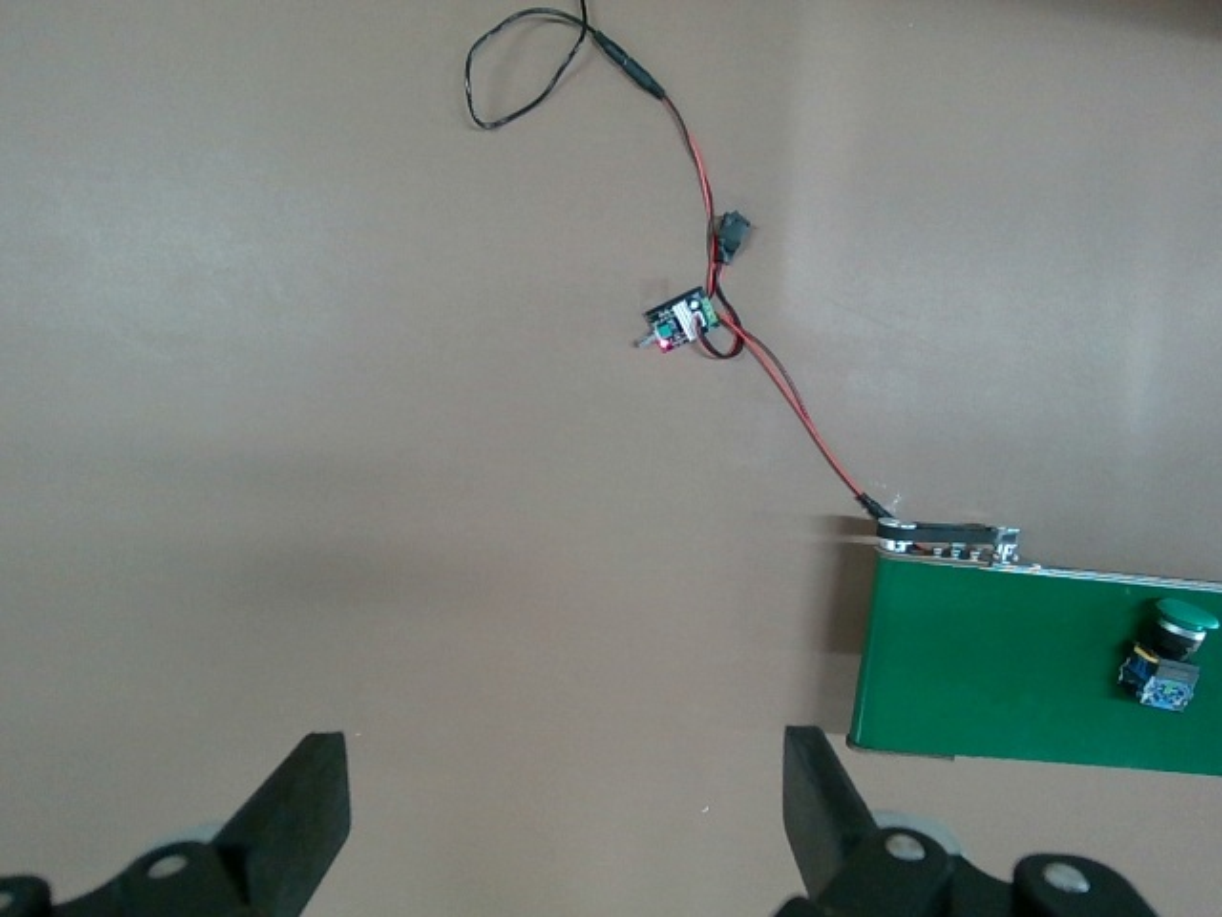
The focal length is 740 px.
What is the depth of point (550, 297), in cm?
58.2
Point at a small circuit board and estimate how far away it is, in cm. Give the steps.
Location: (684, 314)
Edges: (638, 342), (711, 305)
Size in the image = sqrt((711 - 638)^2 + (342 - 305)^2) = 82 px
Real size ≈ 6.4 cm
Depth = focal length * real size / size in the image = 740 * 6.4 / 82 = 57.8 cm
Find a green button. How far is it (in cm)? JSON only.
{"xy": [1186, 616], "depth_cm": 54.8}
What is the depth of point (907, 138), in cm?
57.4
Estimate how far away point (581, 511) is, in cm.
60.5
